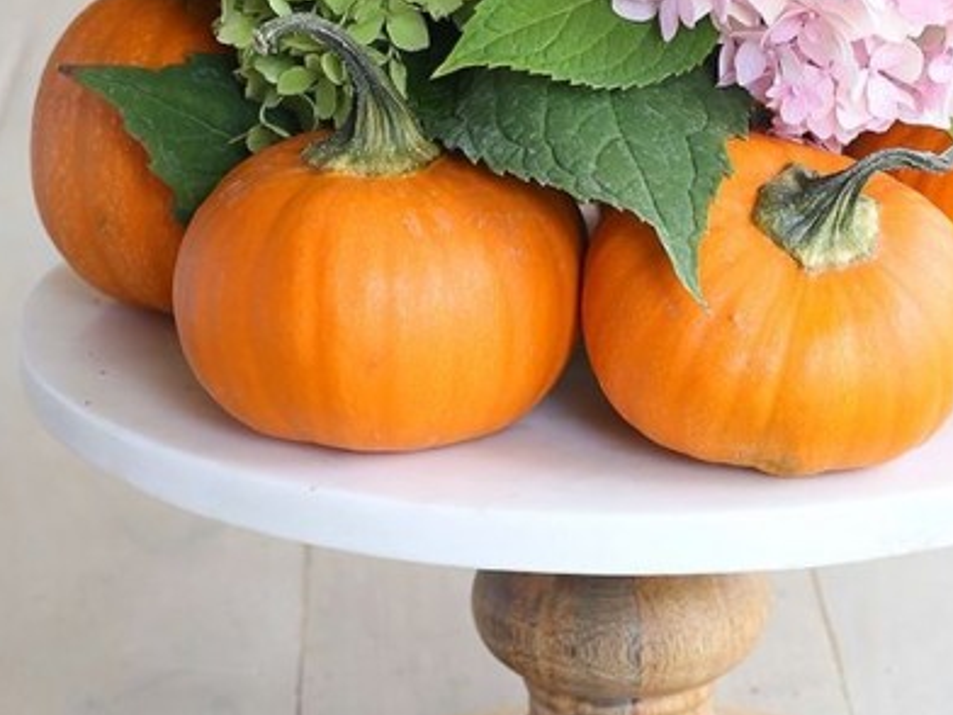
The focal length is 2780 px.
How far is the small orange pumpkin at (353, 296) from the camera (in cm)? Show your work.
Edges: (172, 296), (580, 296)
Real size ≈ 12.7 cm
Apparent size = 580 - 172 = 408 px
Distance = focal length * real size / apparent size = 2780 * 12.7 / 408 = 86.5 cm
